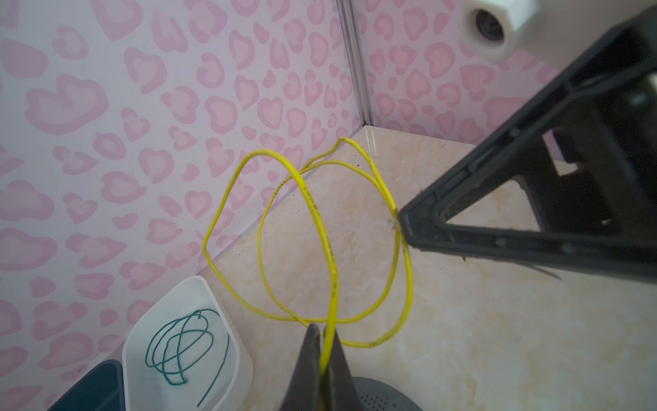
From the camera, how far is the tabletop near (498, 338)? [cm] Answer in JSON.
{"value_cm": 29.7}

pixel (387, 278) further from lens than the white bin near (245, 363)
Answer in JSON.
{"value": true}

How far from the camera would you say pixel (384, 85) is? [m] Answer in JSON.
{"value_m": 0.677}

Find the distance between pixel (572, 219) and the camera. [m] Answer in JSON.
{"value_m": 0.110}

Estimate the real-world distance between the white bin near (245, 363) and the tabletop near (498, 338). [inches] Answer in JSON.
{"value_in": 13.6}

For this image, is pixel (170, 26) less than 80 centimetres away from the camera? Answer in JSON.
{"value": true}

